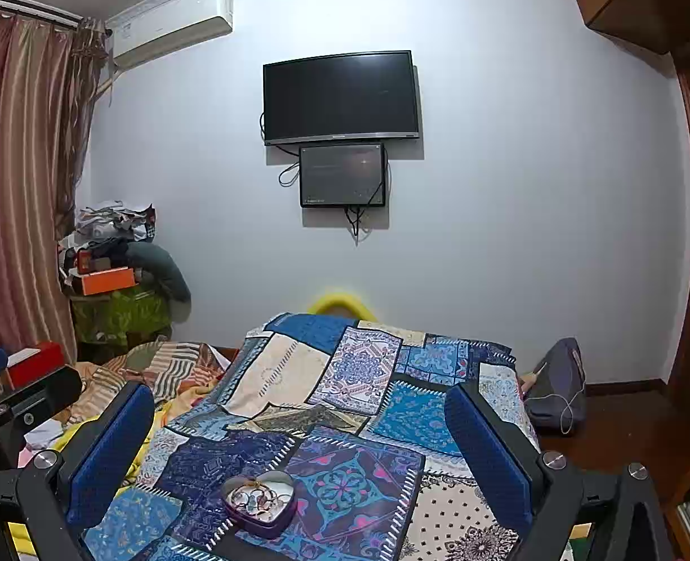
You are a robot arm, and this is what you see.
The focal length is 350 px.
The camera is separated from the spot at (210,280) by 1.8 m.
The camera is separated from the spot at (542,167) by 1.4 m.
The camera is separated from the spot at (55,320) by 1.4 m.
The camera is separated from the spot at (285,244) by 1.7 m.
